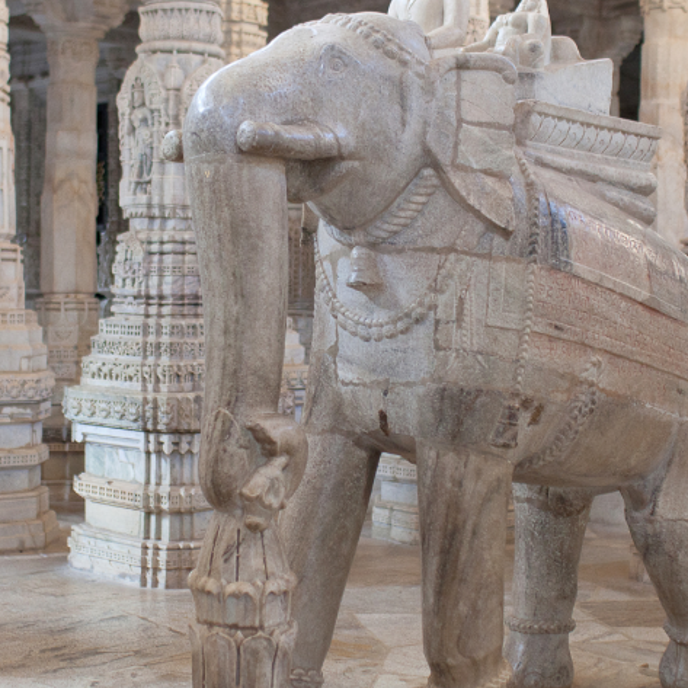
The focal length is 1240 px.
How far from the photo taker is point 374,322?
103 inches

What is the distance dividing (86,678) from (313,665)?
2000 millimetres

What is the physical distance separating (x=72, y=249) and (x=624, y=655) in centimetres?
747

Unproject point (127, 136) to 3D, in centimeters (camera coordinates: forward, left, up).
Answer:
(637, 112, 107)

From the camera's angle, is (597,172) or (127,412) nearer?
(597,172)

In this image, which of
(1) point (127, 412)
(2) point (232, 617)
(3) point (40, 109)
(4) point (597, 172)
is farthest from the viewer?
(3) point (40, 109)

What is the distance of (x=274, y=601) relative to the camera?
7.79 ft

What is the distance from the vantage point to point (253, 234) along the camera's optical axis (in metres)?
2.34

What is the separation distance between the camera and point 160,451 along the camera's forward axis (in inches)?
241

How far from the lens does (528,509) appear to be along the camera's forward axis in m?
3.38

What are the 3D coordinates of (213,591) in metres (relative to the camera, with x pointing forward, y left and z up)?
(2.35, 0.25, -0.47)

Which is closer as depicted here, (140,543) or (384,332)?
(384,332)

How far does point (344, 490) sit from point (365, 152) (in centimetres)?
80

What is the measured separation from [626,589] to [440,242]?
4205 mm

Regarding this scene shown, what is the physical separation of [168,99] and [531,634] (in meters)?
3.72

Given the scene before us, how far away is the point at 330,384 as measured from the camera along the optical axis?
2.76m

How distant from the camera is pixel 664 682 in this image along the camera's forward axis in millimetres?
3283

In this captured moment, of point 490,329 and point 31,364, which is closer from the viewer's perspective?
point 490,329

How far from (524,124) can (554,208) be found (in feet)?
0.94

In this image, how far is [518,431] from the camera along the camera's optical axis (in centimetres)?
264

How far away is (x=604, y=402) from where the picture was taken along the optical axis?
2789 mm

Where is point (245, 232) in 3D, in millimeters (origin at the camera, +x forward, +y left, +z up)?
(2334, 187, 211)

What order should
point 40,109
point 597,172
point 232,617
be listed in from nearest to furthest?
point 232,617, point 597,172, point 40,109
